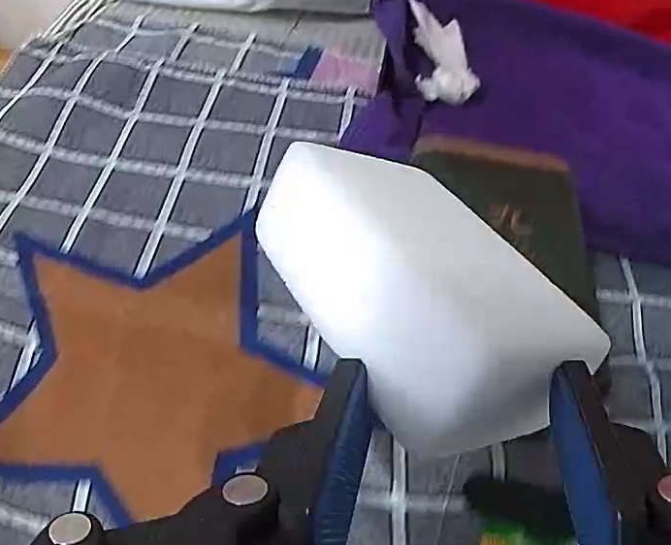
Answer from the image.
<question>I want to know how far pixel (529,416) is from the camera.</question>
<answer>11.4 cm</answer>
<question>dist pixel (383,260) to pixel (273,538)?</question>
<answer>5.7 cm</answer>
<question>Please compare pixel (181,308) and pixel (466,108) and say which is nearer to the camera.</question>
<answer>Pixel (181,308)</answer>
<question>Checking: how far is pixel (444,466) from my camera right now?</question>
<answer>24.1 cm</answer>
